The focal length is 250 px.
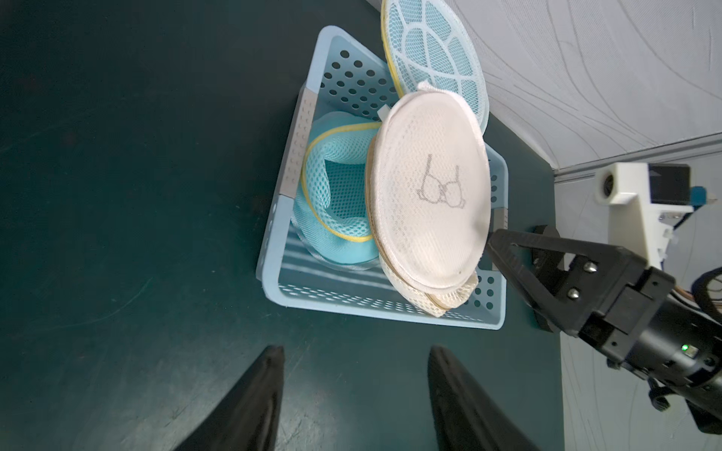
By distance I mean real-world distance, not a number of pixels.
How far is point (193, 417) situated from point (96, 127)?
0.702ft

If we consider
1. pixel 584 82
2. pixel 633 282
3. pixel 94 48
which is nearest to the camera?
pixel 633 282

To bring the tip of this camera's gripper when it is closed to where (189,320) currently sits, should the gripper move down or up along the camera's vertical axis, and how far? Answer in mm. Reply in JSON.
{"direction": "down", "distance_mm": 25}

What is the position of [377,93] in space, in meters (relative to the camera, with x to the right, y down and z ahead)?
(0.022, -0.122, 0.265)

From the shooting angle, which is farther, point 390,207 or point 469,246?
point 469,246

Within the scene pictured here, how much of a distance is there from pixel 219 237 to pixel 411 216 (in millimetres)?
162

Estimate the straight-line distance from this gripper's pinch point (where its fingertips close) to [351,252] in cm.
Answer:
11.5

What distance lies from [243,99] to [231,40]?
0.176 ft

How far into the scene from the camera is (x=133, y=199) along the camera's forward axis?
0.619ft

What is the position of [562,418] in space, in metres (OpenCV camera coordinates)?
(0.455, 0.413, 0.558)

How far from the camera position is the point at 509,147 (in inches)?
21.64

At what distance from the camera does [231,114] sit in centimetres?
23.4

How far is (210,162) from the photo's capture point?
0.721 ft

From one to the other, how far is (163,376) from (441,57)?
1.189ft

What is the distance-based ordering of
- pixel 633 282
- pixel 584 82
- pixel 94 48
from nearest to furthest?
pixel 633 282
pixel 94 48
pixel 584 82

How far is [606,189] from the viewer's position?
0.646ft

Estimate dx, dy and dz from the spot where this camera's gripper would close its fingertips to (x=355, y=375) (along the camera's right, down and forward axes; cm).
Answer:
(-0.2, 11.1, 18.3)

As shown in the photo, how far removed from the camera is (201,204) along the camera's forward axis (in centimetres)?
21.3

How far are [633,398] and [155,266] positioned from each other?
2.758 feet

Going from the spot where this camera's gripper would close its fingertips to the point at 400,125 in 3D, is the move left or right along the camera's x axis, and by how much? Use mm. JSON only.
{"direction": "right", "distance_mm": 32}

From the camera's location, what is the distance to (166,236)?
19.7cm

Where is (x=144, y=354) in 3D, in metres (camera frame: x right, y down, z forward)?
(-0.153, 0.092, 0.183)

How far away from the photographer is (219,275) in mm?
215

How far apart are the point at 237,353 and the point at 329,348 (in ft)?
0.294

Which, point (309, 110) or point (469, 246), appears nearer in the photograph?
point (309, 110)

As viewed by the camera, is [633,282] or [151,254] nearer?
[633,282]

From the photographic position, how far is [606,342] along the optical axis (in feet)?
0.510
